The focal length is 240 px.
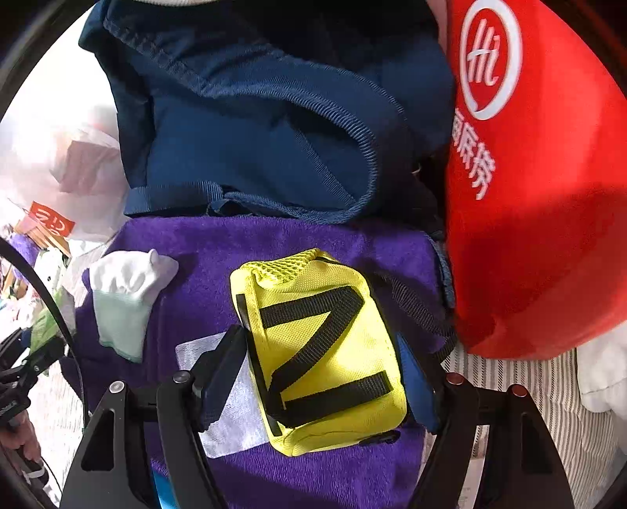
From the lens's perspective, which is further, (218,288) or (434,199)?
(218,288)

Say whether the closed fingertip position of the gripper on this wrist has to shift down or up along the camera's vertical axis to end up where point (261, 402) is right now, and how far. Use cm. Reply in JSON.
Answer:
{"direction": "down", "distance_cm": 2.8}

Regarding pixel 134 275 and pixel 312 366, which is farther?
pixel 134 275

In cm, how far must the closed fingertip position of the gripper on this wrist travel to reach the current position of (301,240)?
7.5

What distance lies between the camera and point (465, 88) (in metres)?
0.104

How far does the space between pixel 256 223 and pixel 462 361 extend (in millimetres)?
188

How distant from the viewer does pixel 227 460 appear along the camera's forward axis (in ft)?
0.388

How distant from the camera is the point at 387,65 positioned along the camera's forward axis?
0.121 metres

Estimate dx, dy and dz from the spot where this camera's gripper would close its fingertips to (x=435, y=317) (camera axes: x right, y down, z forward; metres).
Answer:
(0.069, -0.006, 0.001)

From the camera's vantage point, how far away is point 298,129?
0.174 metres

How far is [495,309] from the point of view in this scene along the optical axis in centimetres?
9.3

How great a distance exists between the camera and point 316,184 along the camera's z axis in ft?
0.586

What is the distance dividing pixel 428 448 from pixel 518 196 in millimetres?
156

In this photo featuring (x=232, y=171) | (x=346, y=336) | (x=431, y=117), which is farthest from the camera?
(x=232, y=171)

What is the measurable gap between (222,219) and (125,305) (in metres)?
0.128

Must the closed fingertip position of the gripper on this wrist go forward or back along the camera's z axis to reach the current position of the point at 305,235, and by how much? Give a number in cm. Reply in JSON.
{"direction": "forward", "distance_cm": 4.6}

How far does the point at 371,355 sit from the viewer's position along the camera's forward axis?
0.345 feet

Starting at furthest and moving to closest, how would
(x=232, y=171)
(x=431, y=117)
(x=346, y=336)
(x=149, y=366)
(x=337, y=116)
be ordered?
(x=232, y=171)
(x=149, y=366)
(x=431, y=117)
(x=346, y=336)
(x=337, y=116)

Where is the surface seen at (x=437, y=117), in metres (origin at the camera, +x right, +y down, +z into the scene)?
(0.086, -0.109, 0.135)

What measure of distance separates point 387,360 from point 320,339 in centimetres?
3.3

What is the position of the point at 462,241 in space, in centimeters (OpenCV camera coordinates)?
(9.2, -1.6, 13.5)

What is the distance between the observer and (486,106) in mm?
85

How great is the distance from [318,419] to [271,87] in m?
0.159

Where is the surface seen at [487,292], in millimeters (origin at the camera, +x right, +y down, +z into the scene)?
(86, 13, 101)

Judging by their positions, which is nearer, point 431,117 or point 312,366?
point 312,366

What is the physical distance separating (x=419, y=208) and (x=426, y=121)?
0.067 metres

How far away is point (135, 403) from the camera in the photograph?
5.7 cm
